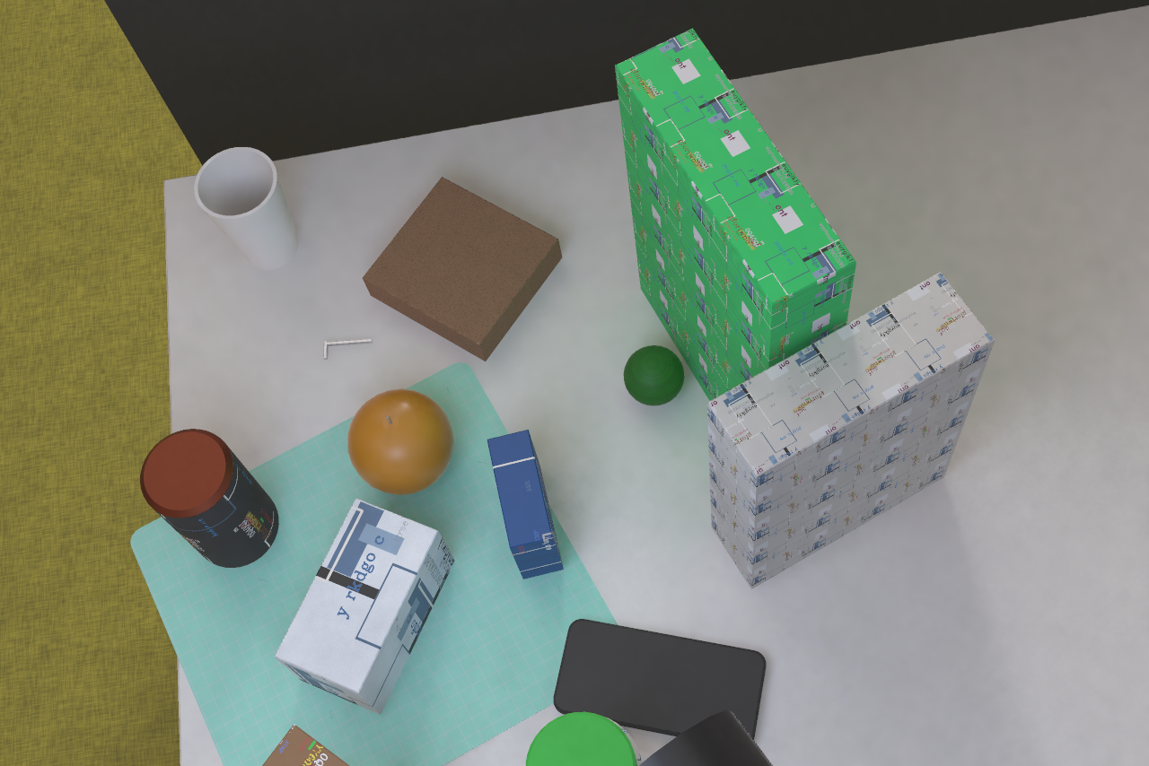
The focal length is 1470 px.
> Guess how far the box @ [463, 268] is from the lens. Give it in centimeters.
116.2 centimetres
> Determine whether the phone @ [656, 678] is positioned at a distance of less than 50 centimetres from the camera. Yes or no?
no
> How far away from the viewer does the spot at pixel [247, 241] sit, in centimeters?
116.3 centimetres
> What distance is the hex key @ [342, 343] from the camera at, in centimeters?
117.7 centimetres
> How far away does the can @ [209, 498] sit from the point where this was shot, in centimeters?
100.0 centimetres
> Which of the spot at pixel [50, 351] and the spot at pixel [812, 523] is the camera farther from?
the spot at pixel [50, 351]
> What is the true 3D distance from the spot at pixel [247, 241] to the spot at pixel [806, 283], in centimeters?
51.5 centimetres
